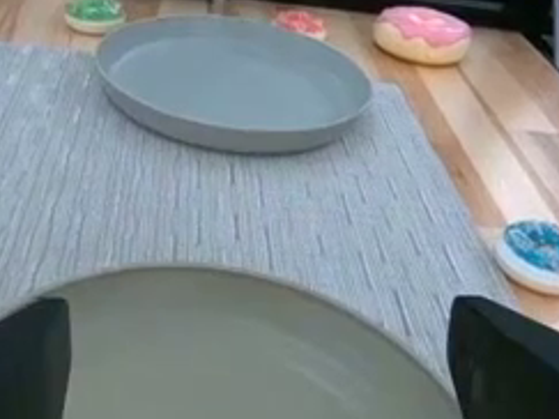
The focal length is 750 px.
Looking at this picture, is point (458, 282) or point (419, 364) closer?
point (419, 364)

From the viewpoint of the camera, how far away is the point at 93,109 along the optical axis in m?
0.490

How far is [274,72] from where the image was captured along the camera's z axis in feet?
1.902

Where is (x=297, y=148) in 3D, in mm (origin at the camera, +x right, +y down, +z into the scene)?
(10, -39, 480)

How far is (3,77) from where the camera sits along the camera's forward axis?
1.664 ft

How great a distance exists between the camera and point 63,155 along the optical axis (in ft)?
1.419

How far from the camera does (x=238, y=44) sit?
1.993ft

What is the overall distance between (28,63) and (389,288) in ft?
1.045

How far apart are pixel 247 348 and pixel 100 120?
0.732 ft

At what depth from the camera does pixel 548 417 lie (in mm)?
85

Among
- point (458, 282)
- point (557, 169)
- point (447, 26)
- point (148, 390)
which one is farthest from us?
point (447, 26)

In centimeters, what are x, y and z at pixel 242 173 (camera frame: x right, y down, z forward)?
(-2.4, -2.2, 45.3)

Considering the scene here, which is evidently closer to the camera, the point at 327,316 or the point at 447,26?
the point at 327,316

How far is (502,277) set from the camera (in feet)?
1.345

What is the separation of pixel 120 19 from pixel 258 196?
27.9 centimetres

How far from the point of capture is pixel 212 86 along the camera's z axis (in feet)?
1.780

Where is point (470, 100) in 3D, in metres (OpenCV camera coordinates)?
(0.150, -0.087, 0.612)

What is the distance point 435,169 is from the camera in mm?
500

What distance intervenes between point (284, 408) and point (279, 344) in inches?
1.29

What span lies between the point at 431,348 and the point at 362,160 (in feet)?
0.572

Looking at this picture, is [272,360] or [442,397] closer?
[442,397]

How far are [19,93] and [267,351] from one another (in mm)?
281

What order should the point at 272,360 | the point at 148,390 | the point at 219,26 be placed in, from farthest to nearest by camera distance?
the point at 219,26, the point at 272,360, the point at 148,390
